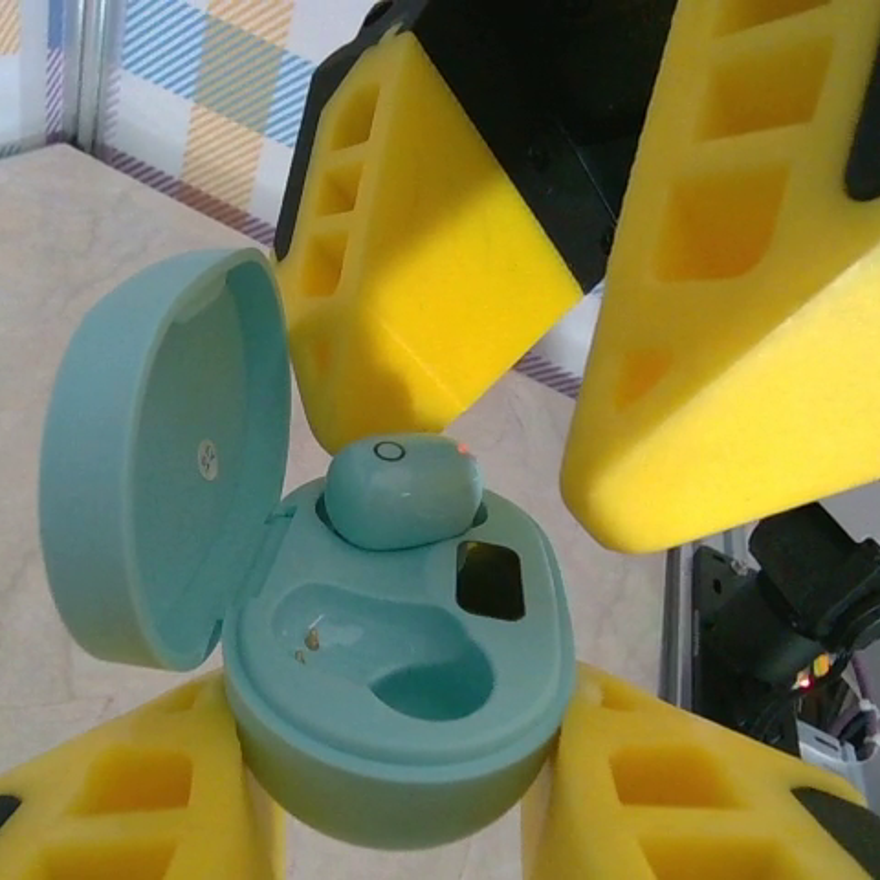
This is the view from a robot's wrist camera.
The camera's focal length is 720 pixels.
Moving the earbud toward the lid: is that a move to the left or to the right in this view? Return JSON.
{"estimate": "left"}
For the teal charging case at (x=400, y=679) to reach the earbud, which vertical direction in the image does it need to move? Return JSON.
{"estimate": "up"}
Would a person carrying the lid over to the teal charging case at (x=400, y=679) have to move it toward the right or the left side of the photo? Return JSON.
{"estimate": "right"}
